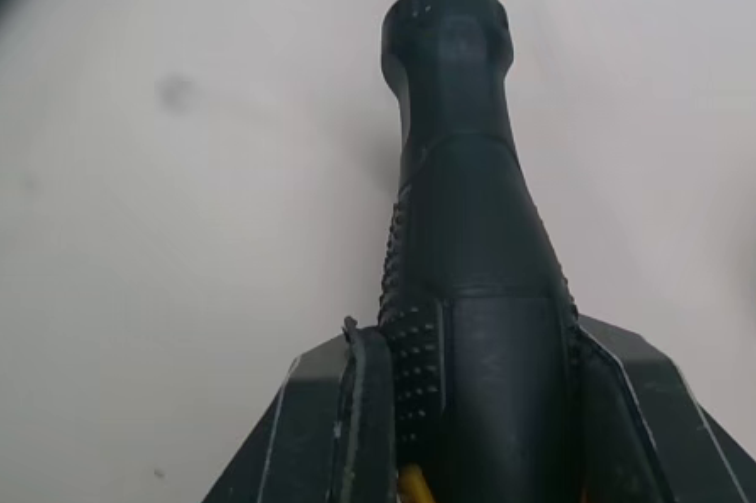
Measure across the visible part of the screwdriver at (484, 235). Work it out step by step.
Actual span ≈ 2.2 cm
Edges: (389, 239), (546, 234)
Apparent span = √((546 − 389)² + (239 − 234)²) = 157 px
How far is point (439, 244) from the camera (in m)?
0.086
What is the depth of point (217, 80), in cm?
14.0
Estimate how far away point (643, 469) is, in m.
0.064
